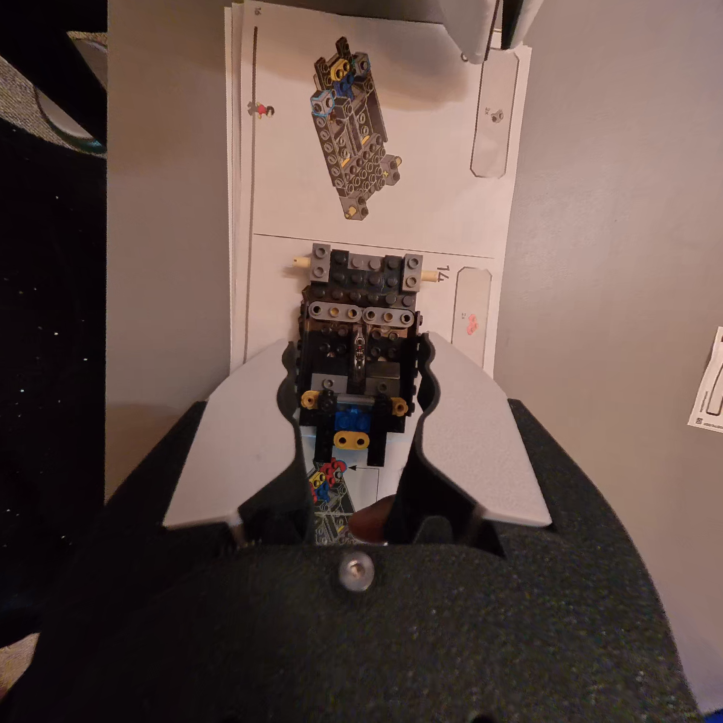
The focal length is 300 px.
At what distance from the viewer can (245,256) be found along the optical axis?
140mm

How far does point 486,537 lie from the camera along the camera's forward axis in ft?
0.20

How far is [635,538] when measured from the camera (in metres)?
0.17

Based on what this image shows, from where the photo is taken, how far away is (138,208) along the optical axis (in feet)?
0.45

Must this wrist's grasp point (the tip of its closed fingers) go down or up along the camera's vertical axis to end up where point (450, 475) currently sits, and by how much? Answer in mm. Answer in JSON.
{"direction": "down", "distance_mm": 35}

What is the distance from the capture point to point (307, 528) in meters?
0.14

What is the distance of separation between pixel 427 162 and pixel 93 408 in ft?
0.66

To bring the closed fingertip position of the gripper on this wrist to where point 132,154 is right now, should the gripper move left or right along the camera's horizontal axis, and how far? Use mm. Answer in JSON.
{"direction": "left", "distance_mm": 100}

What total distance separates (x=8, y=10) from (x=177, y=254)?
0.22 m

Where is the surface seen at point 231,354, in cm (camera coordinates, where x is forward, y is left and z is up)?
(14.5, 6.2, 0.3)

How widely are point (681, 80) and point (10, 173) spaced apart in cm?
31.2

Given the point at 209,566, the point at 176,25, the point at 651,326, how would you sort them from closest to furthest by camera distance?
the point at 209,566, the point at 176,25, the point at 651,326

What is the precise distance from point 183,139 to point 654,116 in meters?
0.22

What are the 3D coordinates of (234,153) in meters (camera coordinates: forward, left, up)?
(0.136, 0.057, 0.093)

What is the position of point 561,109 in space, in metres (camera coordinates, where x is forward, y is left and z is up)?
(0.141, -0.093, 0.117)

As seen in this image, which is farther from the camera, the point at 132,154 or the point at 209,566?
the point at 132,154

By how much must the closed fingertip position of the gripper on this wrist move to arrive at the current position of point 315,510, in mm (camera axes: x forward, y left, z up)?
(9, 22, -85)

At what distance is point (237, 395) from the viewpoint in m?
0.09

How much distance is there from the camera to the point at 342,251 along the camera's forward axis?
136 millimetres

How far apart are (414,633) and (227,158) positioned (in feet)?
0.57

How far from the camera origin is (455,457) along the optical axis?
0.239ft

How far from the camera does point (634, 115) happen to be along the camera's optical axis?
14.3 centimetres

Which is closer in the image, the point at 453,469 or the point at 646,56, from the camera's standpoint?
the point at 453,469

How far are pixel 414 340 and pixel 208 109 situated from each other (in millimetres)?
137

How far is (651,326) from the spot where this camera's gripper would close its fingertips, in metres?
0.15

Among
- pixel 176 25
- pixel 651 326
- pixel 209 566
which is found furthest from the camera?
pixel 651 326
